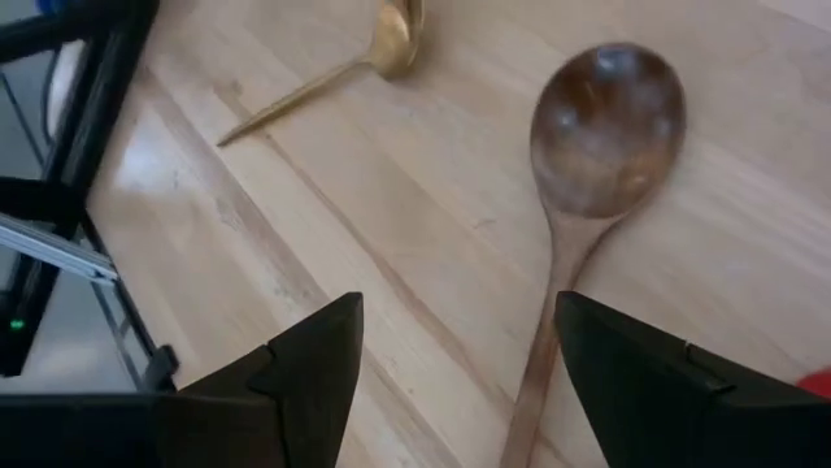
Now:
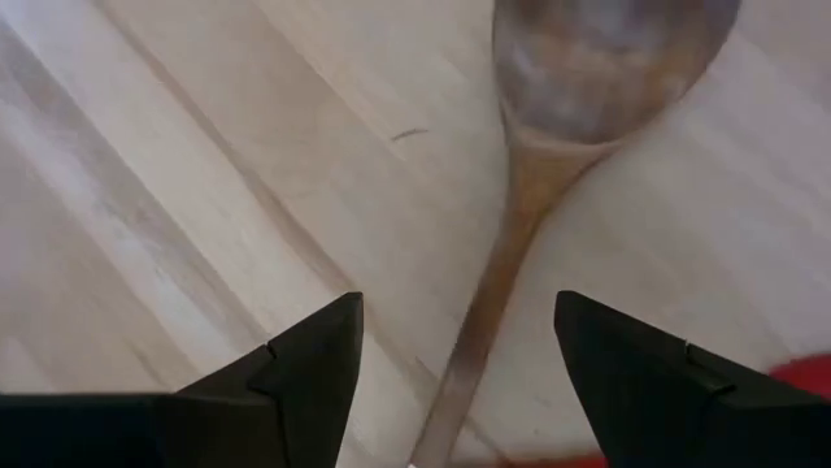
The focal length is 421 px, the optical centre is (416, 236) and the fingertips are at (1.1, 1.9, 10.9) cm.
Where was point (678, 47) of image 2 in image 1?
[653, 150]
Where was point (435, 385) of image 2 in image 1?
[512, 408]
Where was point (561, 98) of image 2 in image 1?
[579, 190]
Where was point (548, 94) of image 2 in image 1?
[570, 188]
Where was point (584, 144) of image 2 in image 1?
[601, 219]
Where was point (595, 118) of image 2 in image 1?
[602, 202]
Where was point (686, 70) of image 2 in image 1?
[661, 166]
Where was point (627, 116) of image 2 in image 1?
[624, 198]
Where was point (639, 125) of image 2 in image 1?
[635, 202]
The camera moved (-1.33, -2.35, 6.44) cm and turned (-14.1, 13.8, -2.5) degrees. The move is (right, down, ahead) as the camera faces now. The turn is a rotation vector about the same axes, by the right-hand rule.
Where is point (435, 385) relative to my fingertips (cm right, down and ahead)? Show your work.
Match in image 1: (512, 408)
Lens distortion: small
Corrected for the turn = (512, 408) rotated by (14.1, -13.8, 2.5) degrees = (401, 295)
Disparity in y = 295 − 385 = -90 px
Pixels from centre = 295 − 236 = 59 px
Depth = (focal length × move down − pixels from centre × move ahead) / disparity = (421 × (-2.35) − 59 × 6.44) / (-90) = (-989.35 − 379.96) / (-90) = -1369.31 / (-90) = 15.2 cm
Right of the camera = (x − centre x) × depth / focal length = (435 − 416) × 15.2 / 421 = 0.7 cm
Down from the camera = (y − centre y) × depth / focal length = (385 − 236) × 15.2 / 421 = 5.4 cm
Offset = (right, down, depth) − fingertips = (0.7, 5.4, 15.2) − (1.1, 1.9, 10.9) = (-0.4, 3.5, 4.3) cm
Between the fingers? no
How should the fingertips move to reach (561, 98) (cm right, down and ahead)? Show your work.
Match in image 1: (579, 190)
Lens distortion: small
Corrected for the turn = (579, 190) rotated by (14.1, -13.8, 2.5) degrees = (480, 91)
Disparity in x = 480 − 561 = -81 px
Pixels from centre = 480 − 416 = 64 px
Depth = (focal length × move right − pixels from centre × move ahead) / disparity = (421 × (-1.33) − 64 × 6.44) / (-81) = (-559.93 − 412.16) / (-81) = -972.09 / (-81) = 12.0 cm
Right of the camera = (x − centre x) × depth / focal length = (561 − 416) × 12.0 / 421 = 4.1 cm
Down from the camera = (y − centre y) × depth / focal length = (98 − 236) × 12.0 / 421 = -3.9 cm
Offset = (right, down, depth) − fingertips = (4.1, -3.9, 12.0) − (1.1, 1.9, 10.9) = (3.0, -5.8, 1.1) cm
Between the fingers? no
